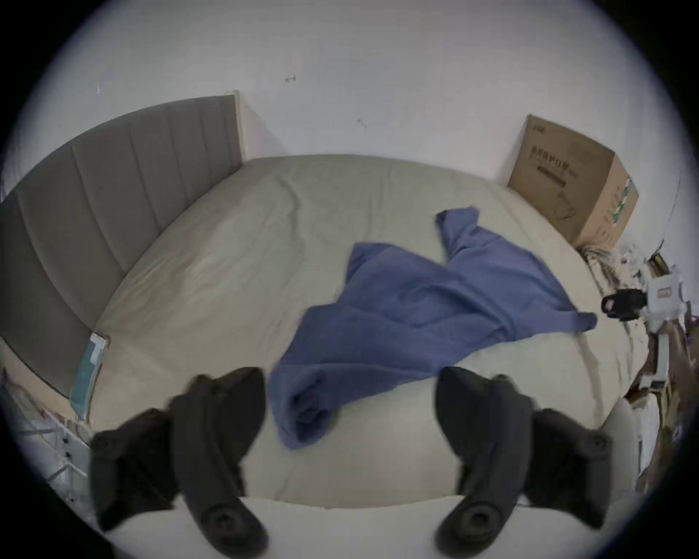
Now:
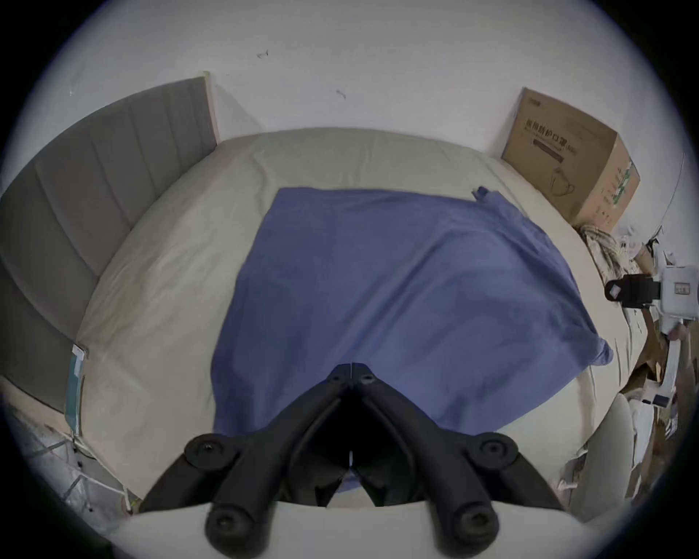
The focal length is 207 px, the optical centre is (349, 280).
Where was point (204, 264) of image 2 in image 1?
[246, 270]
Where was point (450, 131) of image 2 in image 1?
[461, 161]
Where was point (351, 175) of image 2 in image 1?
[374, 201]
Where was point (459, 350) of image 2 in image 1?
[474, 348]
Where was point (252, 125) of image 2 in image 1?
[277, 147]
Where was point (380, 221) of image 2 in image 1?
[403, 242]
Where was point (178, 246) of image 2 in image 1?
[216, 252]
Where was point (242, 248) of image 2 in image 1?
[282, 258]
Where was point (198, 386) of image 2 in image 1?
hidden
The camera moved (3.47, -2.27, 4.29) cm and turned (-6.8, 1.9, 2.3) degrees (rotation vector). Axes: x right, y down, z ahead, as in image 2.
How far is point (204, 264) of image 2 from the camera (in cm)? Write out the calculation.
Same point in image 1: (246, 270)
Lens distortion: too large to triangulate
Estimated depth ~ 25.7 cm
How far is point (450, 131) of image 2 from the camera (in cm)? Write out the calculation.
Same point in image 1: (461, 161)
Lens distortion: too large to triangulate
Estimated depth ~ 77.6 cm
